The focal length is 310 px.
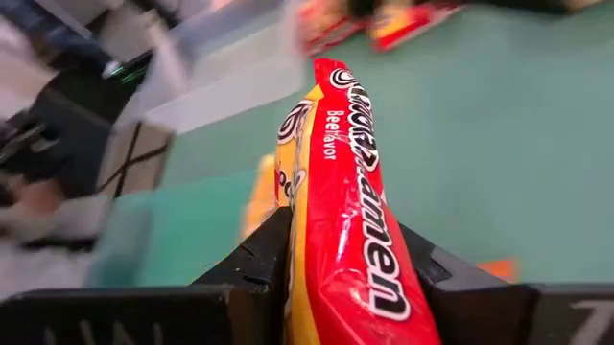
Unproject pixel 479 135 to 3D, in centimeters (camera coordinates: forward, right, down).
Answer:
(26.5, 14.7, -3.2)

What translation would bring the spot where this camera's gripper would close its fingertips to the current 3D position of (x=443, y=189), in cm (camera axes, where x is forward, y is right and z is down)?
(15.1, 10.4, -0.5)

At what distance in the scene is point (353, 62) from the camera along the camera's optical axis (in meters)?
0.381

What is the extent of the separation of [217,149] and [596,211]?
40.2cm

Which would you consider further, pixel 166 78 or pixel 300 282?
pixel 166 78

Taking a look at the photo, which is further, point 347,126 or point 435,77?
point 435,77

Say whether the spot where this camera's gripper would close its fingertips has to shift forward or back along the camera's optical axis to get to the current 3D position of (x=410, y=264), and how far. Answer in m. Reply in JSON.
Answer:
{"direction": "back", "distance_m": 0.045}

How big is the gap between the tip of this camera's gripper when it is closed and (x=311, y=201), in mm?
39

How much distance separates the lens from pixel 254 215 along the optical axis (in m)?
0.246

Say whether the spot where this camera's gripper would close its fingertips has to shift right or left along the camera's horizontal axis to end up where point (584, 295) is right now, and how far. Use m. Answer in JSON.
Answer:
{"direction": "right", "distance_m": 0.022}

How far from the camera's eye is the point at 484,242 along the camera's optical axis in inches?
8.99

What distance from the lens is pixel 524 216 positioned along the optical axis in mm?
223

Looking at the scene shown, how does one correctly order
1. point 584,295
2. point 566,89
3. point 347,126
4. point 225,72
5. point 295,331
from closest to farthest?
point 584,295, point 295,331, point 347,126, point 566,89, point 225,72

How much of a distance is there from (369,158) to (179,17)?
57.8 cm

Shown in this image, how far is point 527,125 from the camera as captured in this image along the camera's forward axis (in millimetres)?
249

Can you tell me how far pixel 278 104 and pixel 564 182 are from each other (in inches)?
12.23

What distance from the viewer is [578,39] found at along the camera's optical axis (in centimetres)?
25.9

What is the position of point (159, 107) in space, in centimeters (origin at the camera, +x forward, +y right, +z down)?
(46.8, -22.0, -9.9)

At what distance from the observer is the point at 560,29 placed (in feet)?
0.886

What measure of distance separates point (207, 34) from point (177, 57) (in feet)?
0.219

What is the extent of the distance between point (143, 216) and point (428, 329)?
1.573 ft

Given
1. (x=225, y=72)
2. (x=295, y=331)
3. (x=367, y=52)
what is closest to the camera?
(x=295, y=331)

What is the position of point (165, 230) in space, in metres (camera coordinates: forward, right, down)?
(0.417, -0.188, 0.076)

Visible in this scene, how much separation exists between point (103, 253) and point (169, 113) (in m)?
0.232

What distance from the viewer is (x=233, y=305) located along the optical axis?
0.040 meters

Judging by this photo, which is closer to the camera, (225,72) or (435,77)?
(435,77)

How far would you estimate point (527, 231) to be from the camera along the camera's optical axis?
0.716 feet
